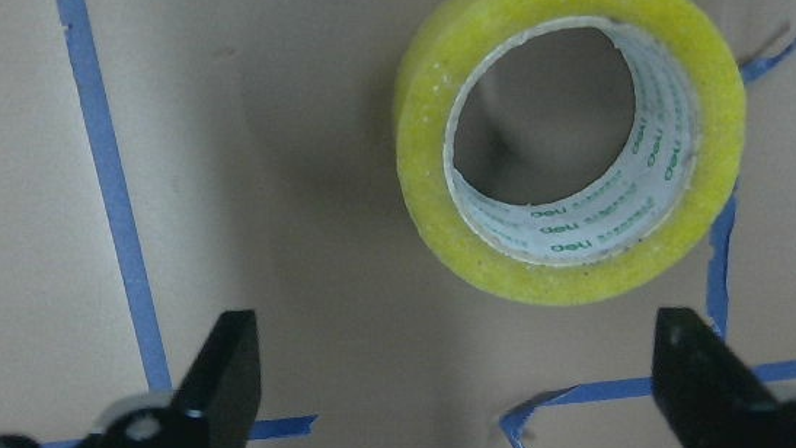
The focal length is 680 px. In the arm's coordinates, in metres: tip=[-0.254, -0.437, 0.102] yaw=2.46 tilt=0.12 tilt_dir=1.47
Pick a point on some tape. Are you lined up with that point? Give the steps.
Tape: pixel (576, 249)
Going straight down, the gripper lands at: (433, 226)
Offset right in the picture ≈ 0.050 m
Offset up in the picture ≈ -0.014 m
Picture right, in the arm's axes = (cos(yaw), sin(yaw)) = (cos(2.46), sin(2.46)) = (-0.777, 0.630)
Picture up, in the arm's axes = (-sin(yaw), cos(yaw)) = (-0.630, -0.777)
Move = offset right × picture right + offset up × picture up = 0.050 × (-0.777, 0.630) + (-0.014) × (-0.630, -0.777) = (-0.030, 0.042) m
Goal = tip + move = (-0.254, -0.437) + (-0.030, 0.042) = (-0.284, -0.395) m
Distance to move = √((-0.030)² + 0.042²) = 0.052 m
Lined up (within 0.02 m)? 0.052 ≥ 0.02, so no
